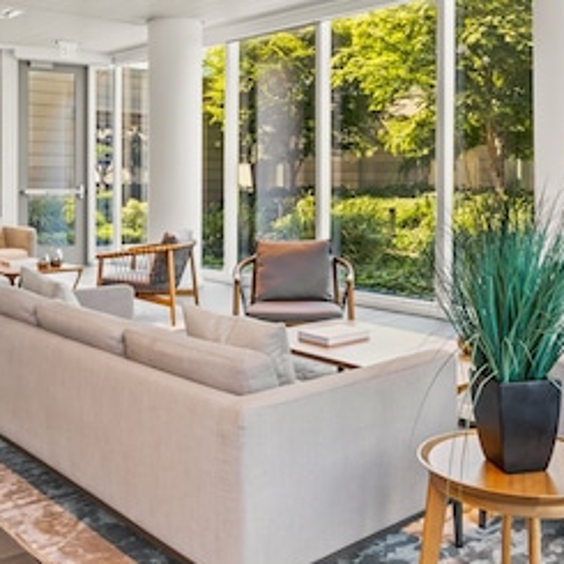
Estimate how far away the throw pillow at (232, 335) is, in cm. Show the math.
Edges: (183, 304), (294, 364)
True size ≈ 39.9 cm
Apparent size = sqrt((294 - 183)^2 + (364 - 304)^2) = 126 px
Focal length ≈ 800 px
Depth = focal length * true size / apparent size = 800 * 39.9 / 126 = 253.3 cm
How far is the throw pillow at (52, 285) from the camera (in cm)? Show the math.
Edges: (18, 276), (78, 299)
True size ≈ 30.6 cm
Apparent size = sqrt((78 - 18)^2 + (299 - 276)^2) = 64 px
Depth = focal length * true size / apparent size = 800 * 30.6 / 64 = 382.5 cm
